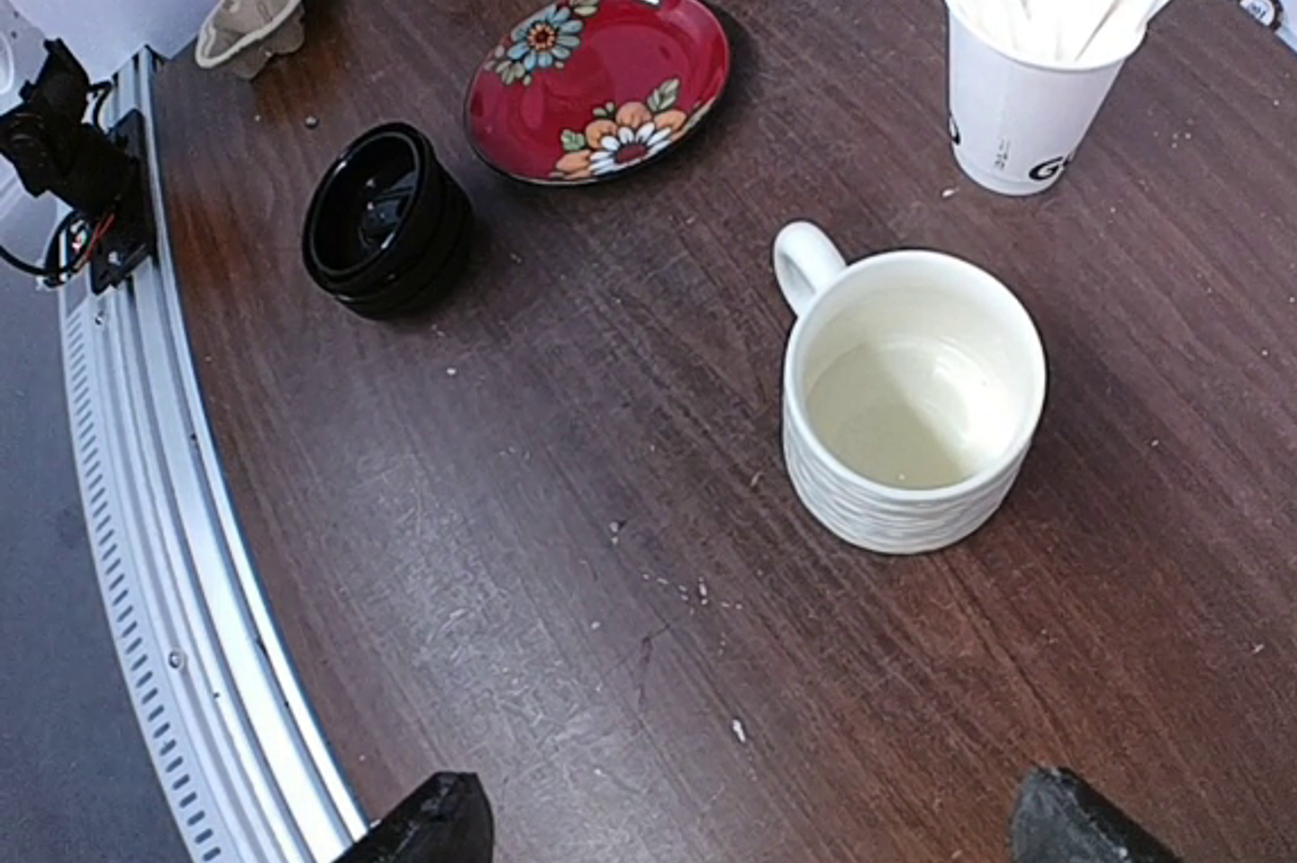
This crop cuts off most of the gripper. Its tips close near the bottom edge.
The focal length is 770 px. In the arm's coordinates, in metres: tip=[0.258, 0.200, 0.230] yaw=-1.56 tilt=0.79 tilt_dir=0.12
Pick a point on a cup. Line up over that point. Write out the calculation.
Cup: at (916, 359)
Going straight down, the gripper lands at: (811, 738)
Error right in the image ~ 0.050 m
Error up in the image ~ 0.147 m
Image right, in the arm's axes = (cos(yaw), sin(yaw)) = (cos(-1.56), sin(-1.56)) = (0.011, -1.000)
Image up, in the arm's axes = (-sin(yaw), cos(yaw)) = (1.000, 0.011)
Move = error right * image right + error up * image up = 0.050 * (0.011, -1.000) + 0.147 * (1.000, 0.011) = (0.148, -0.048) m
Target = tip + move = (0.258, 0.200) + (0.148, -0.048) = (0.406, 0.152) m
Length of the move = sqrt(0.148**2 + (-0.048)**2) = 0.156 m
Lined up to begin with (within 0.02 m)? 0.156 >= 0.02, so no
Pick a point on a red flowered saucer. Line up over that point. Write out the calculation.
Red flowered saucer: at (607, 76)
Going straight down, the gripper lands at: (811, 738)
Error right in the image ~ -0.101 m
Error up in the image ~ 0.352 m
Image right, in the arm's axes = (cos(yaw), sin(yaw)) = (cos(-1.56), sin(-1.56)) = (0.011, -1.000)
Image up, in the arm's axes = (-sin(yaw), cos(yaw)) = (1.000, 0.011)
Move = error right * image right + error up * image up = -0.101 * (0.011, -1.000) + 0.352 * (1.000, 0.011) = (0.351, 0.105) m
Target = tip + move = (0.258, 0.200) + (0.351, 0.105) = (0.609, 0.305) m
Length of the move = sqrt(0.351**2 + 0.105**2) = 0.366 m
Lined up to begin with (within 0.02 m)? 0.366 >= 0.02, so no
